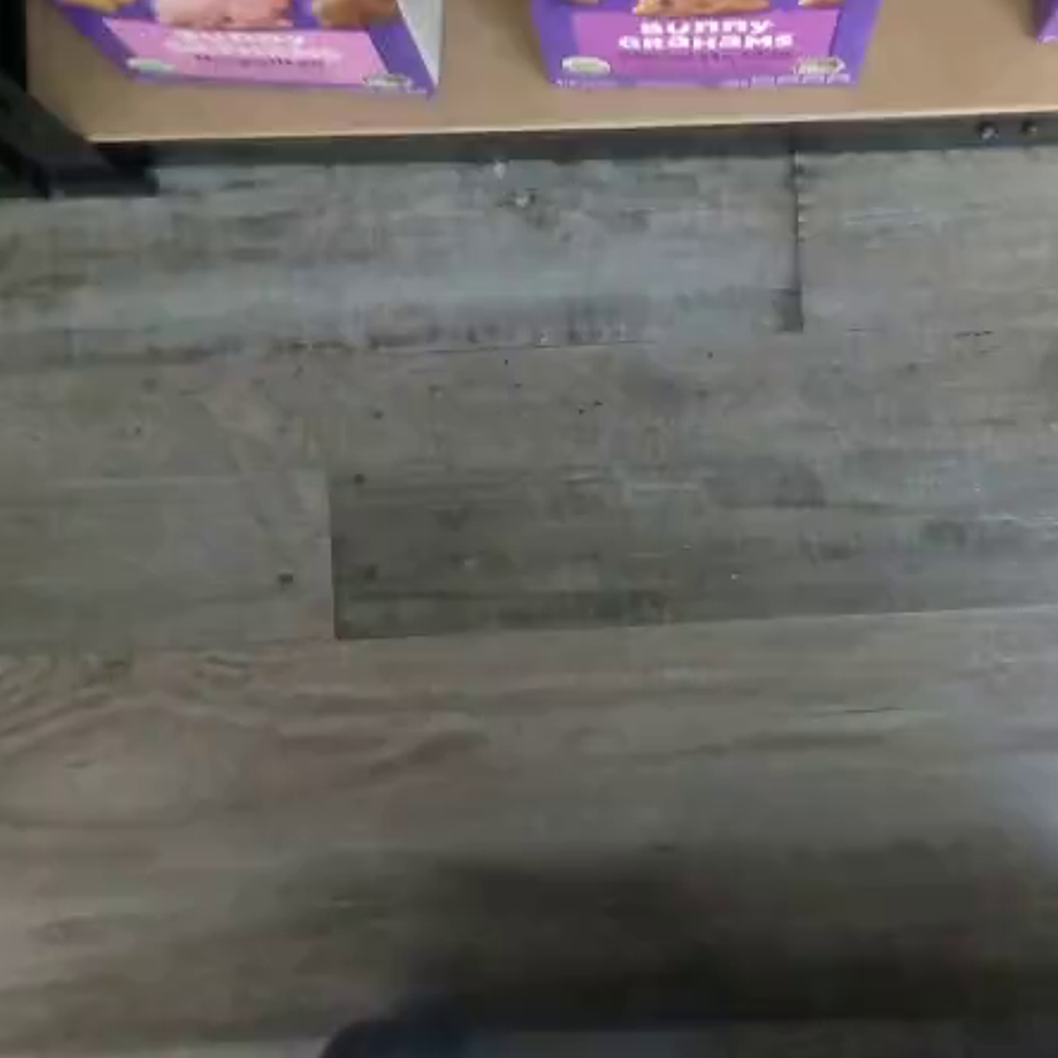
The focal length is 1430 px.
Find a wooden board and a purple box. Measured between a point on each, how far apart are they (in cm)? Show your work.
Wooden board: pixel (947, 58), depth ~ 65.2 cm
Purple box: pixel (601, 44), depth ~ 60.1 cm
Difference in the image plane ~ 15.5 cm
Depth difference = 65.2 - 60.1 = 5.1 cm
Straight-line distance = sqrt(difference in the image plane**2 + depth difference**2) = sqrt(15.5**2 + 5.1**2) = 16.3 cm
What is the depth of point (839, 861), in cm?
71.2
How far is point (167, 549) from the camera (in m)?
0.72
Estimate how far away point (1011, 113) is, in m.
0.66
